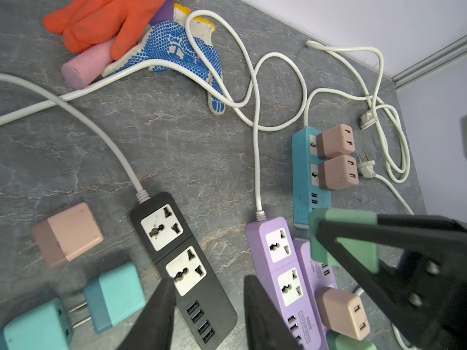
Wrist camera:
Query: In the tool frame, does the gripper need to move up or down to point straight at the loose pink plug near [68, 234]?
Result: down
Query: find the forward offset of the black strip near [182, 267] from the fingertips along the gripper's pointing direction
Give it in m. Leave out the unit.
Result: 0.086
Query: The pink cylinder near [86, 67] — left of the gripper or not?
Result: Yes.
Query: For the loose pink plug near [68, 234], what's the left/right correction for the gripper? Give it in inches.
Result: left 4.9
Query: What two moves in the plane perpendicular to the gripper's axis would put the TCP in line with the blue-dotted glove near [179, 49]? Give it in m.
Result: left 0.034 / up 0.110
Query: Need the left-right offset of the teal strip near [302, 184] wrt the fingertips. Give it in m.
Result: right 0.157
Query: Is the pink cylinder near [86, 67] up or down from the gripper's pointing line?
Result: up
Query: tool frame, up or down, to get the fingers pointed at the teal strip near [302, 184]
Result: down
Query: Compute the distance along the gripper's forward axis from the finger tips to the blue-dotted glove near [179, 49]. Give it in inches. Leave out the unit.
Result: 10.7
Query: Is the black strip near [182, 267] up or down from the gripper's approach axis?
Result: down
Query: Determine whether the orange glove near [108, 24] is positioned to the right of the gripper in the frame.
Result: No.
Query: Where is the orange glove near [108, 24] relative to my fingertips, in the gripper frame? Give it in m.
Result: left 0.109 / up 0.129 / forward 0.218
